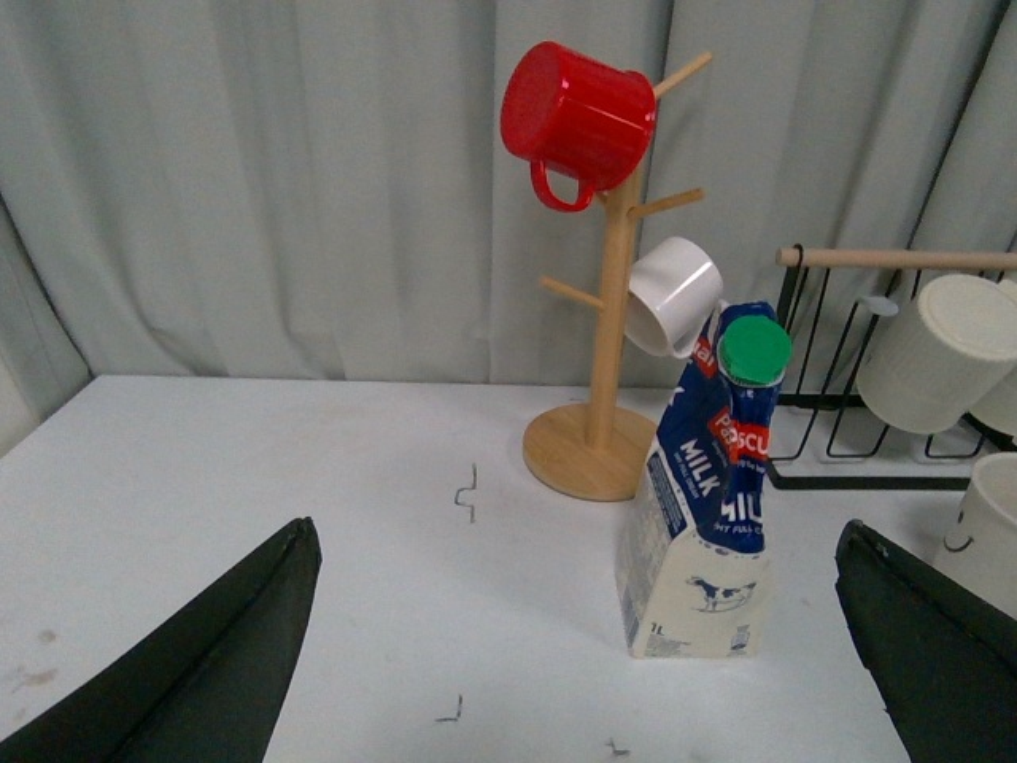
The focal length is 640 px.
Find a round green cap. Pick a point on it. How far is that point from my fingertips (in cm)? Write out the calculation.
Where the fingertips would meet: at (563, 525), depth ≈ 10.2 cm
Round green cap: at (754, 342), depth ≈ 28.2 cm
Forward = object depth - fingertip depth = 28.2 - 10.2 = 18.0 cm
Right of the fingertips ≈ 10.1 cm
Down from the fingertips ≈ -4.3 cm
Total distance = sqrt(forward^2 + right^2 + down^2) = sqrt(18.0^2 + 10.1^2 + (-4.3)^2) = 21.1 cm
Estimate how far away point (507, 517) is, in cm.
47.8
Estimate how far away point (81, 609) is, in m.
0.399
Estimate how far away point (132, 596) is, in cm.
40.8
